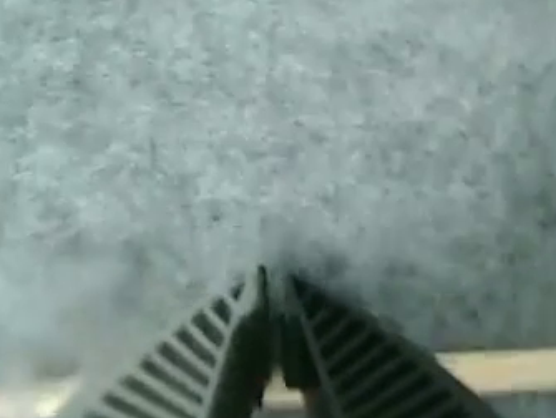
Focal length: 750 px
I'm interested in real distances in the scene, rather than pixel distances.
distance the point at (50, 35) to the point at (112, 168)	29 mm
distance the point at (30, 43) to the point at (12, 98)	12 mm
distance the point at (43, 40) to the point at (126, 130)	24 mm
